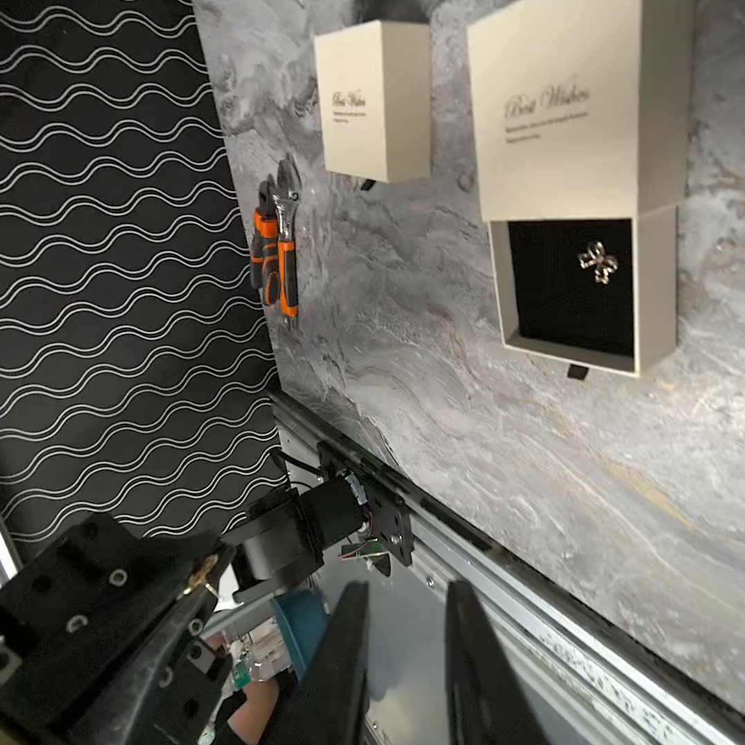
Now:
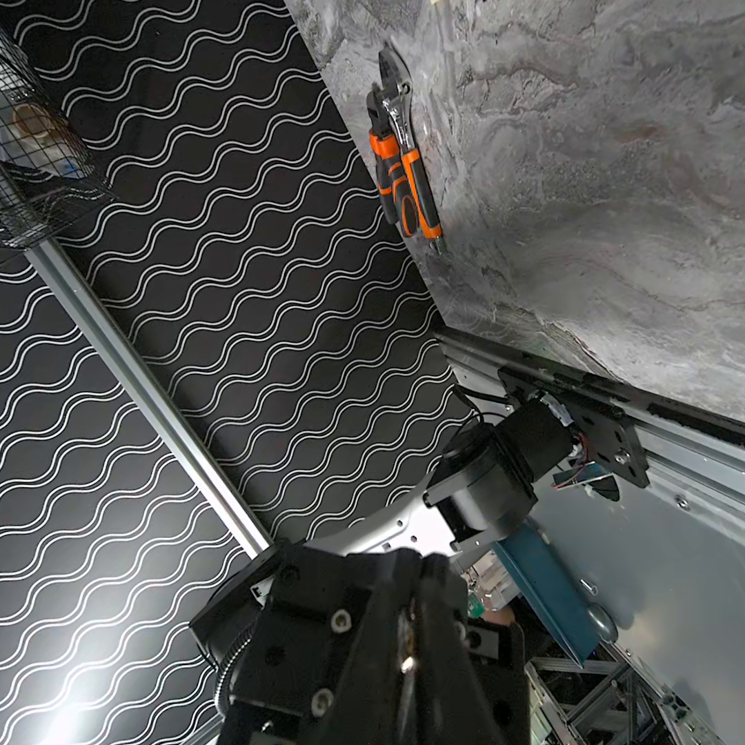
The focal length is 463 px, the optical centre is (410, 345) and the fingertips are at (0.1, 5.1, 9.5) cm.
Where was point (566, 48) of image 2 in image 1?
[408, 239]
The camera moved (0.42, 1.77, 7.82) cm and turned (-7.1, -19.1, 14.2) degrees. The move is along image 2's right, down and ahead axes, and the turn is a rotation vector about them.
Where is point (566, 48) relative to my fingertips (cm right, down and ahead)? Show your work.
Match in image 1: (408, 239)
Lens distortion: small, but non-square pixels can throw off triangulation
Depth by eye ≈ 23.7 cm
Right of the camera ≈ 8.0 cm
Down from the camera ≈ -14.2 cm
From the fingertips = (right, down, depth) − fingertips = (8.0, -14.2, 23.7) − (0.1, 5.1, 9.5) = (7.9, -19.3, 14.2) cm
Would the fingertips close on that exact spot? no
